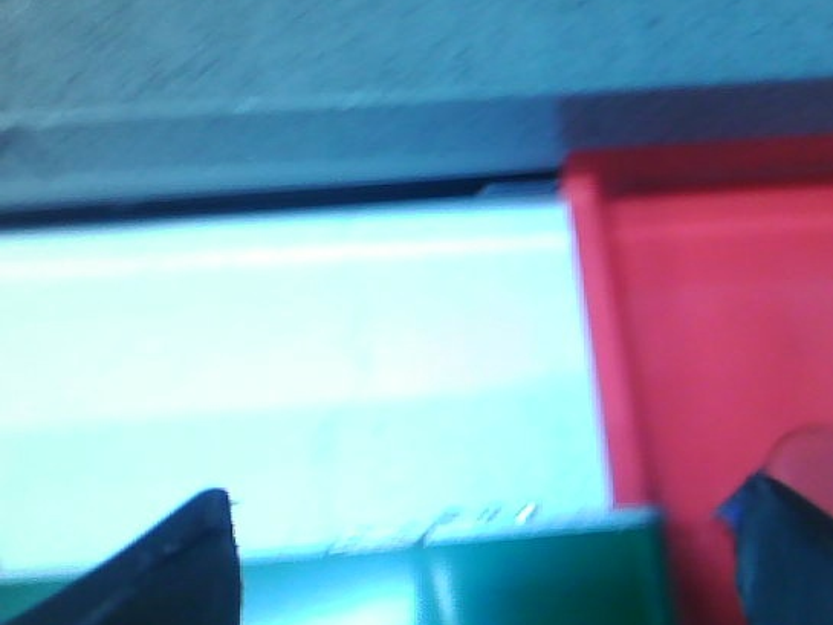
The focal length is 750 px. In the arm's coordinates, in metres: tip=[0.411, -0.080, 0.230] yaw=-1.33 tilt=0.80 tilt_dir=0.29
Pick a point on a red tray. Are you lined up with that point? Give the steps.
Red tray: at (780, 288)
Where the gripper would land, going straight down: (526, 619)
Gap right in the picture ≈ 0.122 m
Gap up in the picture ≈ 0.146 m
Picture right, in the arm's axes = (cos(yaw), sin(yaw)) = (cos(-1.33), sin(-1.33)) = (0.238, -0.971)
Picture up, in the arm's axes = (-sin(yaw), cos(yaw)) = (0.971, 0.238)
Move = gap right * picture right + gap up * picture up = 0.122 * (0.238, -0.971) + 0.146 * (0.971, 0.238) = (0.171, -0.084) m
Target = tip + move = (0.411, -0.080) + (0.171, -0.084) = (0.582, -0.164) m
Distance to move = sqrt(0.171^2 + (-0.084)^2) = 0.191 m
Lined up (within 0.02 m)? 0.191 >= 0.02, so no
